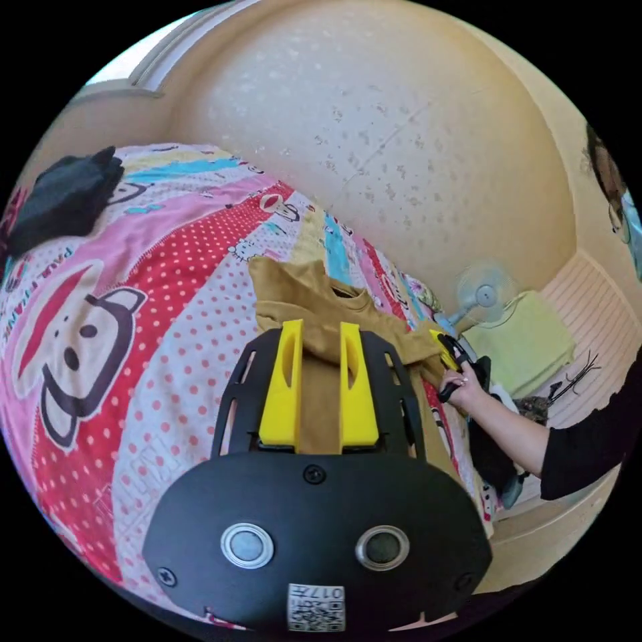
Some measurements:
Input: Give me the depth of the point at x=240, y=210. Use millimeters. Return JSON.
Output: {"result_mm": 461}
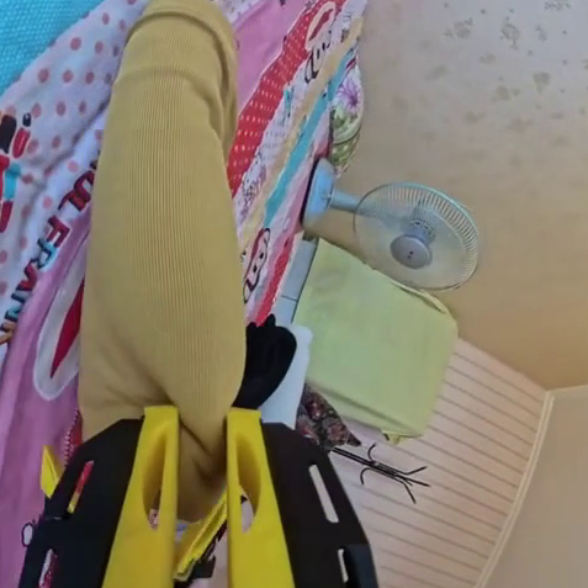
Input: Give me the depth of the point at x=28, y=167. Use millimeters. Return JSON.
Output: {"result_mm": 155}
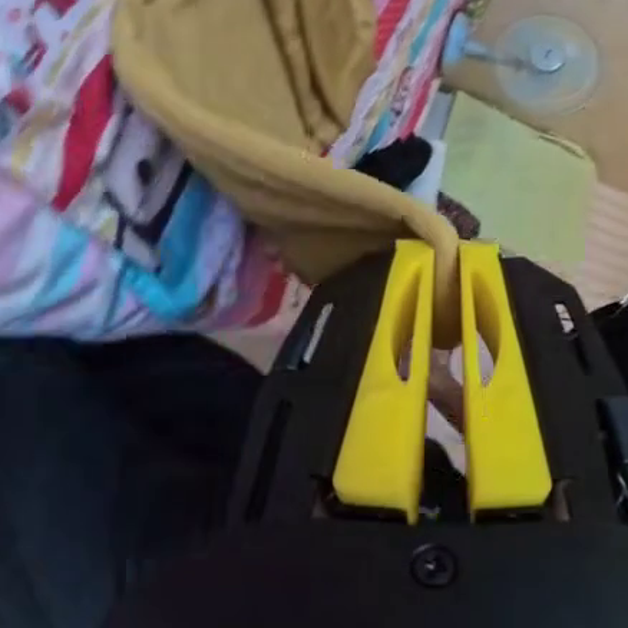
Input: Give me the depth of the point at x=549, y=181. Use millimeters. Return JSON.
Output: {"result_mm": 2055}
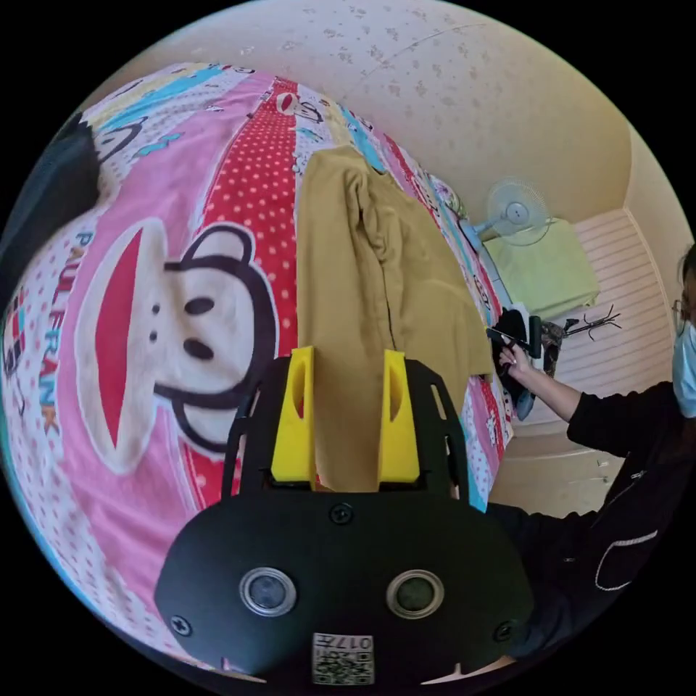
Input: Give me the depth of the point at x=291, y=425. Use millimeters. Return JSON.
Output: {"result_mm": 77}
